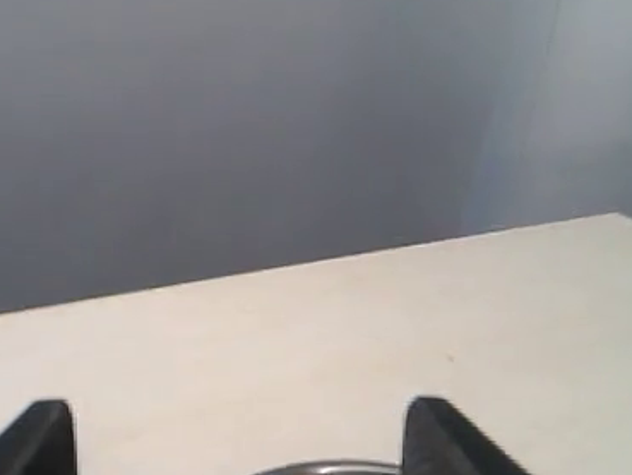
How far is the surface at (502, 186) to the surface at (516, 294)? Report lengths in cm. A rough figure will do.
66 centimeters
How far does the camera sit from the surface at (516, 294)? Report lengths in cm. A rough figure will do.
79 centimeters
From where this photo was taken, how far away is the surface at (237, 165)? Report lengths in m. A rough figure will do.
1.07 meters
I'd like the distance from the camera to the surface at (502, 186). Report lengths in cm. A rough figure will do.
143 centimeters
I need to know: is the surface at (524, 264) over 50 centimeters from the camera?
yep
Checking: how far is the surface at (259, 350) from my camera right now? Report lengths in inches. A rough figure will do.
25 inches
